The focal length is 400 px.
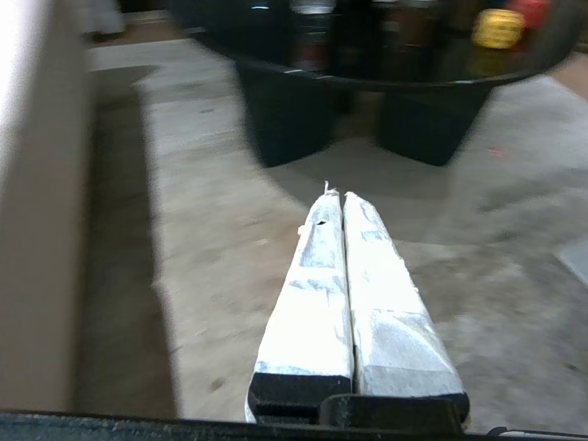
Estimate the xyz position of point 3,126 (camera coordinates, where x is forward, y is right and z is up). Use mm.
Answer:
(556, -405, 131)

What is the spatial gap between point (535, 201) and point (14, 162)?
115.8 cm

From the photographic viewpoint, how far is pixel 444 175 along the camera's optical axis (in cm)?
113.1

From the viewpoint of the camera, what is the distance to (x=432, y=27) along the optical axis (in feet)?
2.530

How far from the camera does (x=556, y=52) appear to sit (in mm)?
706

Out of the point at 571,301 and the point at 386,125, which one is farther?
the point at 386,125

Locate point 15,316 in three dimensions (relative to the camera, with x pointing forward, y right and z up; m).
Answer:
(0.440, -0.310, -0.107)

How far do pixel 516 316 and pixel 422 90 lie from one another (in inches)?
21.05

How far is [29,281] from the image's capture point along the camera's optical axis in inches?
19.45

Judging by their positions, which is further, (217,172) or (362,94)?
(362,94)

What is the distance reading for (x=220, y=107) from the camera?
136.1 cm

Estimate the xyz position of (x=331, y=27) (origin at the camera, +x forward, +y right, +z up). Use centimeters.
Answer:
(76.5, 7.1, 37.3)

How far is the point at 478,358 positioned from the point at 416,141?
623mm

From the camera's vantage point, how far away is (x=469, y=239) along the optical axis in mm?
967

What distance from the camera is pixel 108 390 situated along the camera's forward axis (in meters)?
0.722

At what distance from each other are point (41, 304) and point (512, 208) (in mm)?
1066

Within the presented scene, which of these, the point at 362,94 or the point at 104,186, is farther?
the point at 362,94

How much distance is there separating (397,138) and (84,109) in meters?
0.829

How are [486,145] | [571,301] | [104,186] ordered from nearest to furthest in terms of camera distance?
[571,301], [104,186], [486,145]

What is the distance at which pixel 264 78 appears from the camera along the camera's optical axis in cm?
92.2

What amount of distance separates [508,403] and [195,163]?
0.962m

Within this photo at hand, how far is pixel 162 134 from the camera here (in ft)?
4.108

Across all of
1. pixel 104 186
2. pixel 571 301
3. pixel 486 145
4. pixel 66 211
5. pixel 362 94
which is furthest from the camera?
pixel 362 94
